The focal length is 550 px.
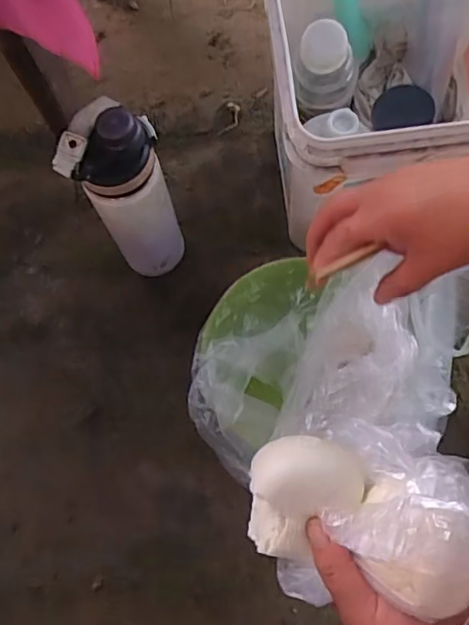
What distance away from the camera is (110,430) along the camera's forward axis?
0.619 m

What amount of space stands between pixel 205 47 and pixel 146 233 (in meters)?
0.356

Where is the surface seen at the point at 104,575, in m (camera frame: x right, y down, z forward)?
(-0.133, 0.267, 0.570)

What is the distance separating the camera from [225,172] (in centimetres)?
68.9

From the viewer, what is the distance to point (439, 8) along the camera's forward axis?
0.522m

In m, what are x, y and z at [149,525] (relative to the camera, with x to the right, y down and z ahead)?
(-0.090, 0.225, 0.591)

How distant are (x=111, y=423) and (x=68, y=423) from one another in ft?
0.157

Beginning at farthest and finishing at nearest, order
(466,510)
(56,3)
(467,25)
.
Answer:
(467,25) > (56,3) > (466,510)

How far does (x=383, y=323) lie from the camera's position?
0.424 m

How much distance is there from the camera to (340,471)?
347 millimetres

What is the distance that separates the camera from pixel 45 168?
2.234 ft

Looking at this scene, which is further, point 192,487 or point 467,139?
point 192,487

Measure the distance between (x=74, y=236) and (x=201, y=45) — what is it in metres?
0.333

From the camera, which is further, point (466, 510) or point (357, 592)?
point (357, 592)

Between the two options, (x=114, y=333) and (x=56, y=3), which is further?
(x=114, y=333)

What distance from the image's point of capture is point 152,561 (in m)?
0.576

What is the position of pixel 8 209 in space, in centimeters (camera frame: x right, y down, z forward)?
(-28.0, -12.7, 67.8)

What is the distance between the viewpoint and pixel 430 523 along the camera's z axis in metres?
0.287

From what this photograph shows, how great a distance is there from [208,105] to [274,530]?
567mm

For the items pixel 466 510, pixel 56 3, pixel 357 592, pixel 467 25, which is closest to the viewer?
pixel 466 510

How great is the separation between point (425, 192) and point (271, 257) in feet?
1.089

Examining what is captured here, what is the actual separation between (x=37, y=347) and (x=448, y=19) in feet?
1.821

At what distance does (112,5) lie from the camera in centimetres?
77.2
